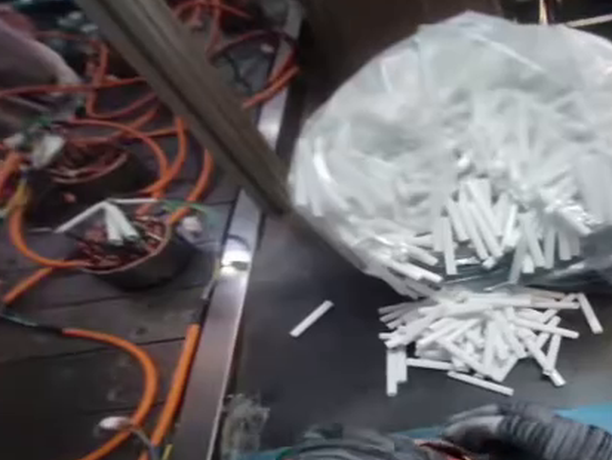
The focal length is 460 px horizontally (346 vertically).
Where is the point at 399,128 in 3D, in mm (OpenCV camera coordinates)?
(75, -102, 404)

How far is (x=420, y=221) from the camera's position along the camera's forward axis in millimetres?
404

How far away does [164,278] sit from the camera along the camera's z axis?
68.4 centimetres

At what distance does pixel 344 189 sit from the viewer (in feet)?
1.266

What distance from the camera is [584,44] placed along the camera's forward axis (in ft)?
1.213

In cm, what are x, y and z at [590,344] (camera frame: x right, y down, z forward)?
(24.9, 12.5, 35.7)

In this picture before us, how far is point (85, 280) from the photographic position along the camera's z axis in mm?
754

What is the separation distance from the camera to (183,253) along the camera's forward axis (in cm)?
70.9

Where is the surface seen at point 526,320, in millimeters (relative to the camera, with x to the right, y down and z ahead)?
(194, 99, 385)

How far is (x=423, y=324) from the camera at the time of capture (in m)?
0.398

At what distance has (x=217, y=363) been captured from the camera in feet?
1.717

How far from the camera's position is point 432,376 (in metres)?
0.395
